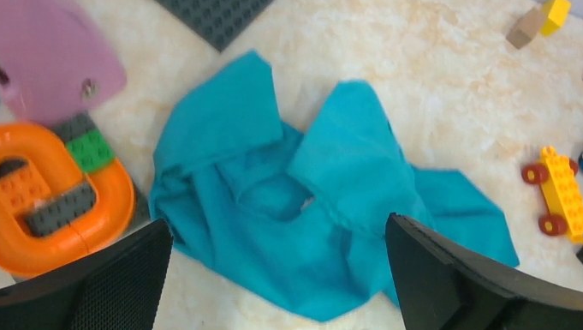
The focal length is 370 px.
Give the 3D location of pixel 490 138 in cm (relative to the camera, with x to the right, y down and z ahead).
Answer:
(25.3, -3.4, 47.7)

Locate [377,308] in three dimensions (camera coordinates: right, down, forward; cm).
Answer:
(9.1, 15.1, 38.6)

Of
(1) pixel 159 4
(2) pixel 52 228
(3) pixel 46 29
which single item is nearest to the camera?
(3) pixel 46 29

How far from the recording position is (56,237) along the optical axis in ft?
1.01

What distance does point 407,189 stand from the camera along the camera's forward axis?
0.38 metres

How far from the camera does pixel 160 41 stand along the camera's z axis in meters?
0.41

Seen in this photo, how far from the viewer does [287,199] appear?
0.37 metres

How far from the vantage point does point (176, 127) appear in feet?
1.13

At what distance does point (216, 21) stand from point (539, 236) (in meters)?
0.47

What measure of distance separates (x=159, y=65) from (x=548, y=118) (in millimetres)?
506

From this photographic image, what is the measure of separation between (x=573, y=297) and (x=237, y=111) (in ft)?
1.07

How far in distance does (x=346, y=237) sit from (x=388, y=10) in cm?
31.0

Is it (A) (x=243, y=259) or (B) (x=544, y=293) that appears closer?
(B) (x=544, y=293)

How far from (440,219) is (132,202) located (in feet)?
1.04

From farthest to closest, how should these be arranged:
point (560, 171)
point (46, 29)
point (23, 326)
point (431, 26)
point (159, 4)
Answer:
point (431, 26) > point (560, 171) > point (159, 4) > point (46, 29) > point (23, 326)

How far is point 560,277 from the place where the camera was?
1.470ft

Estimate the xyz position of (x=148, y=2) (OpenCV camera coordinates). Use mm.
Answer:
(-161, -183, 417)

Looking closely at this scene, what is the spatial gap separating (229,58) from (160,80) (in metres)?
0.08

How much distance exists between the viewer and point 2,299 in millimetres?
66

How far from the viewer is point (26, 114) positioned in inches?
12.50

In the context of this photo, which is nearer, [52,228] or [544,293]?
[544,293]

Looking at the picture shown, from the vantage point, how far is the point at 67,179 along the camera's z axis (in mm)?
325
